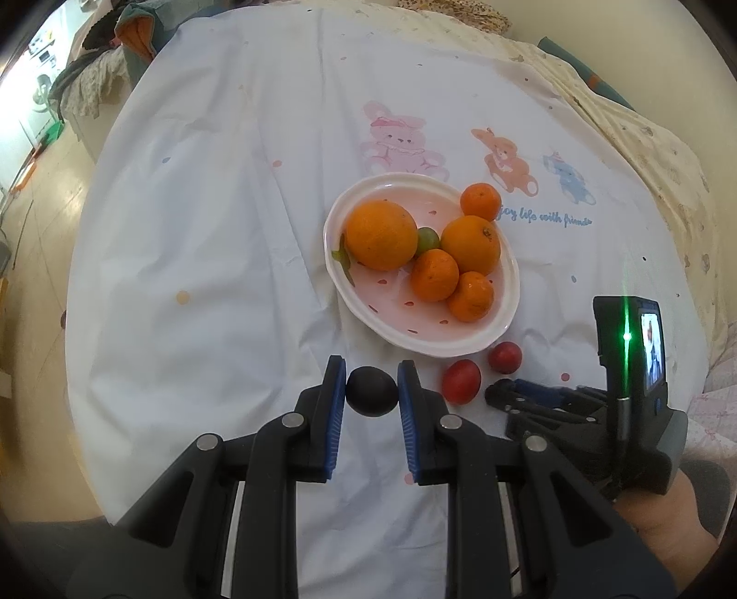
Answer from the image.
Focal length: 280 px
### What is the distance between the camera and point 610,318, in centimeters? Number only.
11.4

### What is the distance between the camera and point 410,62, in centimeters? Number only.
43.6

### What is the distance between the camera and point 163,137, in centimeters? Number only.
22.9

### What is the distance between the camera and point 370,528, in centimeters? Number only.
15.4

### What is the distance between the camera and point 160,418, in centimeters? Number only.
14.7

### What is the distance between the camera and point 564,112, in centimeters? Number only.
51.8

